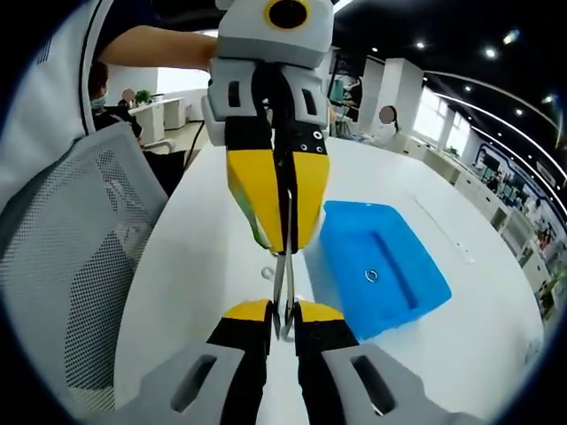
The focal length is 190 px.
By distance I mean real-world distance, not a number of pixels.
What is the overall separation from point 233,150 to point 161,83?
5.031 m

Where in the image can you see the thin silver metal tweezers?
(280, 282)

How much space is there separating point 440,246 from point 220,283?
15.89 inches

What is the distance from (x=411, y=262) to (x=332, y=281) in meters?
0.115

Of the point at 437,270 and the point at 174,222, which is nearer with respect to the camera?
the point at 437,270

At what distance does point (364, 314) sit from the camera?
136 mm

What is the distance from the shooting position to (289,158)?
0.301 ft

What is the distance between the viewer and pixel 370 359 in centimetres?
4.8

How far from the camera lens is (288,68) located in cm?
10.5

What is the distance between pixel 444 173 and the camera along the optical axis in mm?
2166

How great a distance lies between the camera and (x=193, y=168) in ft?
1.212

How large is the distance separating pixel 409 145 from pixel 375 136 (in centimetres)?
161.4

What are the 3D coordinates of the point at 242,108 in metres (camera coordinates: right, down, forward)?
(-0.023, -0.058, 0.087)

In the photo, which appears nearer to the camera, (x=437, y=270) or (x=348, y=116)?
(x=437, y=270)

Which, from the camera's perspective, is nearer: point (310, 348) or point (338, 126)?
point (310, 348)

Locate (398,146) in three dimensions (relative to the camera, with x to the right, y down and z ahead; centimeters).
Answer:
(238.6, -149.6, 326.2)

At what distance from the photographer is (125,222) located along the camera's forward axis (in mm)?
196

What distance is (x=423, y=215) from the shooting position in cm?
37.3
